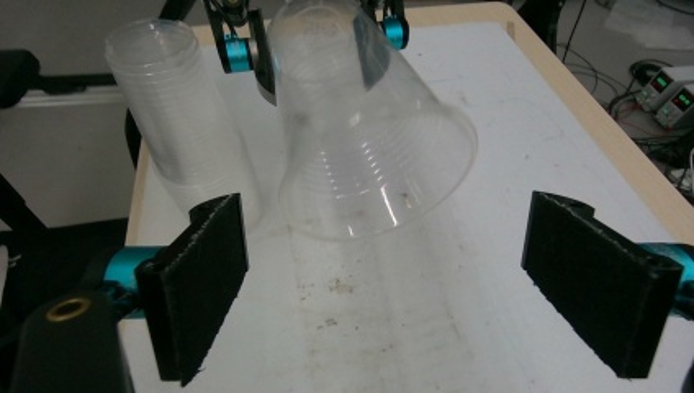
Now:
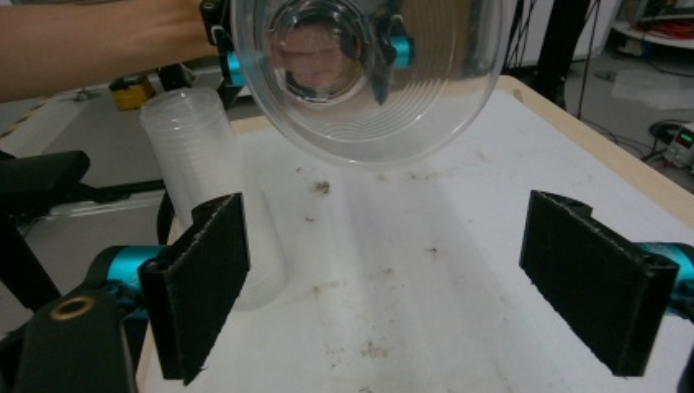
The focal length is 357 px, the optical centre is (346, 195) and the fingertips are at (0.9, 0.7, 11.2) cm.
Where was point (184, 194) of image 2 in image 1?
[157, 139]
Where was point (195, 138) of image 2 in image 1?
[170, 84]
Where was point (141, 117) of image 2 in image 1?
[106, 53]
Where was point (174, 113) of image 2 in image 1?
[143, 53]
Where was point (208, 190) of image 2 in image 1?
[183, 136]
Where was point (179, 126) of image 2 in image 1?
[152, 72]
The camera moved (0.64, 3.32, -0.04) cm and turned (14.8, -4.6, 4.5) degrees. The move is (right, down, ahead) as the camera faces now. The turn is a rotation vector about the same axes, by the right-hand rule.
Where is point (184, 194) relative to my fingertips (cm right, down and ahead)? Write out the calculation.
In image 1: (157, 139)
Lens distortion: small
With the camera's turn undone = (157, 139) rotated by (-14.8, 4.6, -4.5) degrees = (193, 245)
Parallax in y = 245 − 194 = 51 px
Pixels from centre = 245 − 195 = 50 px
Depth = (focal length × move down − pixels from centre × move ahead) / parallax = (357 × 3.32 − 50 × (-0.04)) / 51 = (1185.24 − (-2)) / 51 = 1187.24 / 51 = 23.3 cm
Right of the camera = (x − centre x) × depth / focal length = (184 − 346) × 23.3 / 357 = -10.6 cm
Down from the camera = (y − centre y) × depth / focal length = (194 − 195) × 23.3 / 357 = -0.1 cm
From the fingertips = (right, down, depth) − fingertips = (-10.6, -0.1, 23.3) − (0.9, 0.7, 11.2) = (-11.5, -0.8, 12.1) cm
Between the fingers? no
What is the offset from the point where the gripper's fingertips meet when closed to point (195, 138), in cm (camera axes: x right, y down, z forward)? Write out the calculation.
In image 1: (170, 84)
Lens distortion: small
With the camera's turn undone = (170, 84) rotated by (-14.8, 4.6, -4.5) degrees = (206, 193)
Parallax in y = 193 − 138 = 55 px
Pixels from centre = 193 − 195 = -2 px
Depth = (focal length × move down − pixels from centre × move ahead) / parallax = (357 × 3.32 − (-2) × (-0.04)) / 55 = (1185.24 − 0.08) / 55 = 1185.16 / 55 = 21.5 cm
Right of the camera = (x − centre x) × depth / focal length = (195 − 346) × 21.5 / 357 = -9.1 cm
Down from the camera = (y − centre y) × depth / focal length = (138 − 195) × 21.5 / 357 = -3.4 cm
From the fingertips = (right, down, depth) − fingertips = (-9.1, -3.4, 21.5) − (0.9, 0.7, 11.2) = (-10.0, -4.1, 10.3) cm
Between the fingers? no
